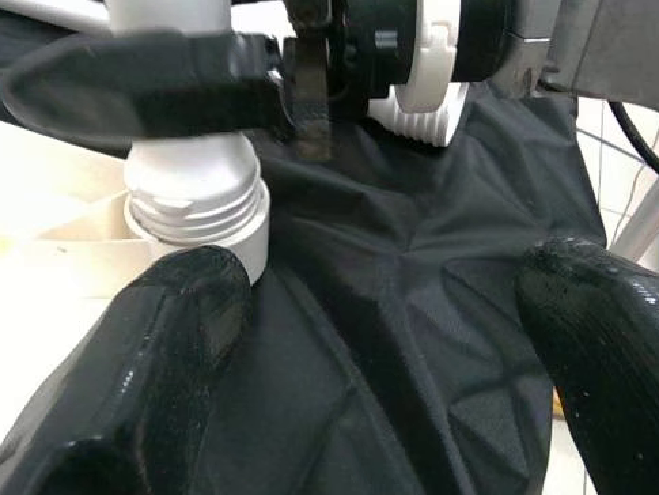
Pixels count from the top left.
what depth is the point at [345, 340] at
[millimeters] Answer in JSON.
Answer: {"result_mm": 235}
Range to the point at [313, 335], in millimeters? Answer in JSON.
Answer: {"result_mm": 235}
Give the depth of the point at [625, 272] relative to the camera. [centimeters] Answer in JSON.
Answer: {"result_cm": 7.3}
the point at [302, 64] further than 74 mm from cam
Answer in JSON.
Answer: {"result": true}
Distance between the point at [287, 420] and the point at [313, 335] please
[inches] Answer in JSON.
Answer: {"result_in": 1.5}
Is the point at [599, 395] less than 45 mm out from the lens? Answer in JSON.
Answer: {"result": false}
